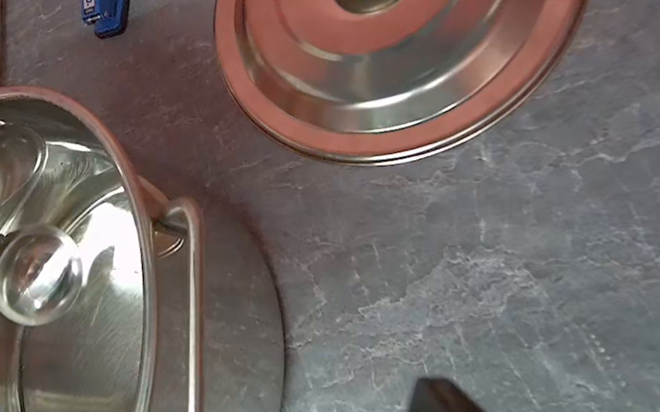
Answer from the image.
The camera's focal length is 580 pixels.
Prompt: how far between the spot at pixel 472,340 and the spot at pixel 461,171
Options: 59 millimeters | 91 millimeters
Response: 91 millimeters

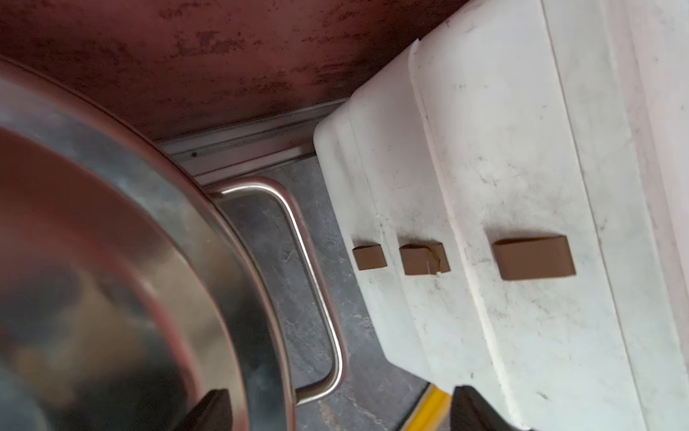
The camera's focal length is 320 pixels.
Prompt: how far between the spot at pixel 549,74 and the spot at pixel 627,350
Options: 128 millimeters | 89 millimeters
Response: 128 millimeters

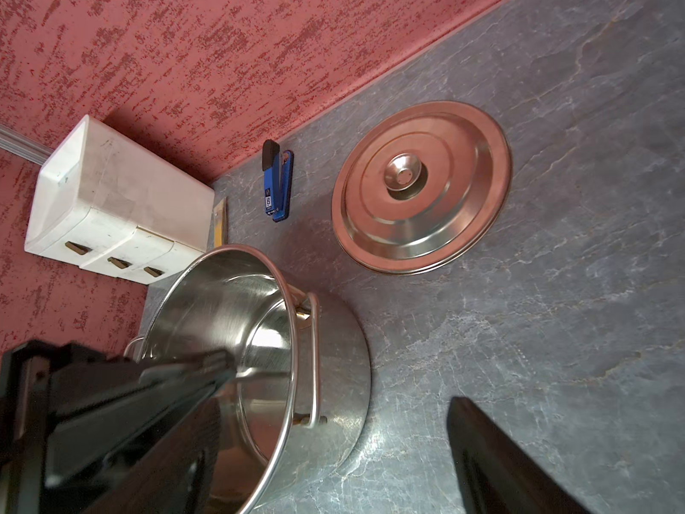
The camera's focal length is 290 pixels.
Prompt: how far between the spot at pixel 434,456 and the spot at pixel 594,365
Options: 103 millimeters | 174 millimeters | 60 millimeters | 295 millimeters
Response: 174 millimeters

